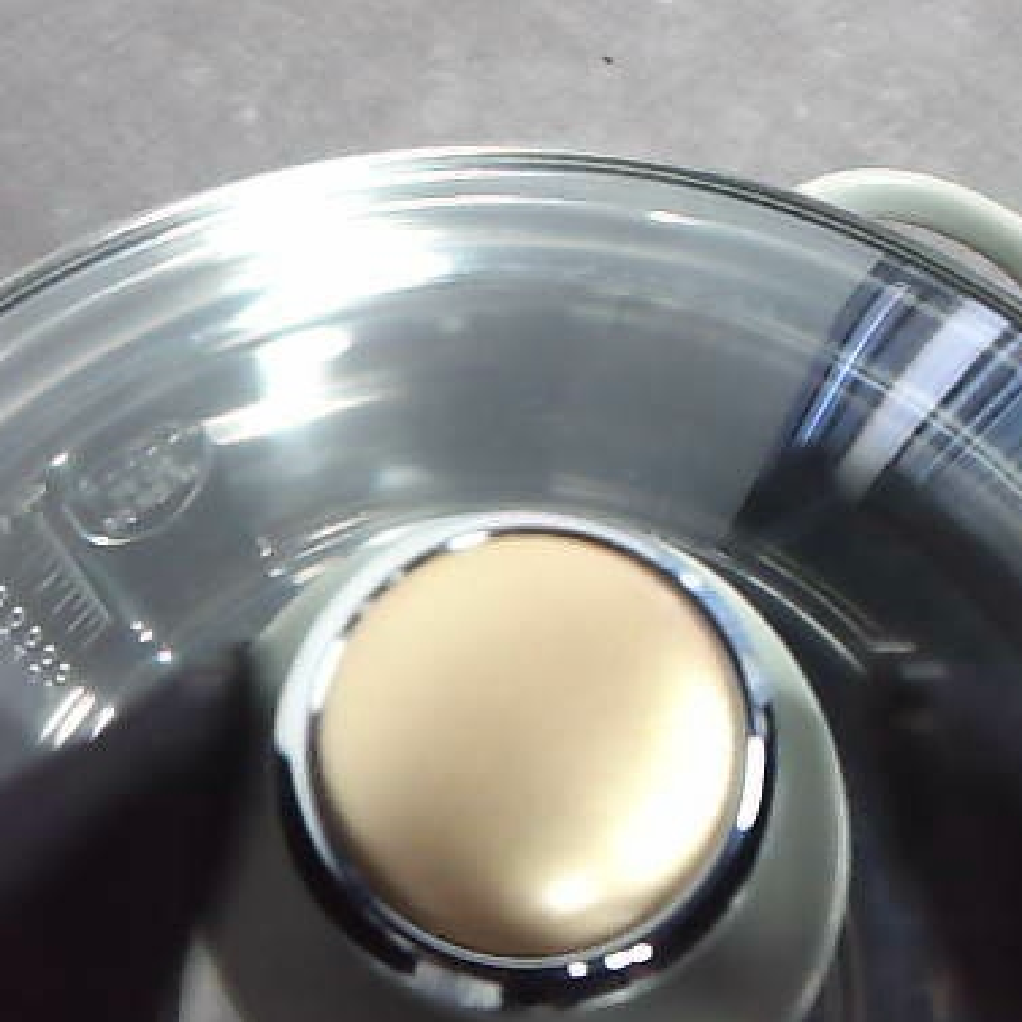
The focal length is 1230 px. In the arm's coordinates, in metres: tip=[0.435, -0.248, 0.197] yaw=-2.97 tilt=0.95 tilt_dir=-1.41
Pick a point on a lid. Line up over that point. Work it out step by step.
Lid: pixel (104, 473)
Going straight down, the gripper lands at: (561, 675)
Error right in the picture ≈ -0.076 m
Error up in the picture ≈ 0.058 m
Picture right, in the arm's axes = (cos(yaw), sin(yaw)) = (cos(-2.97), sin(-2.97)) = (-0.985, -0.171)
Picture up, in the arm's axes = (-sin(yaw), cos(yaw)) = (0.171, -0.985)
Move = error right × picture right + error up × picture up = -0.076 × (-0.985, -0.171) + 0.058 × (0.171, -0.985) = (0.085, -0.044) m
Goal = tip + move = (0.435, -0.248) + (0.085, -0.044) = (0.520, -0.292) m
Length of the move = √(0.085² + (-0.044)²) = 0.096 m
Lined up before moving (within 0.02 m)? 0.096 ≥ 0.02, so no
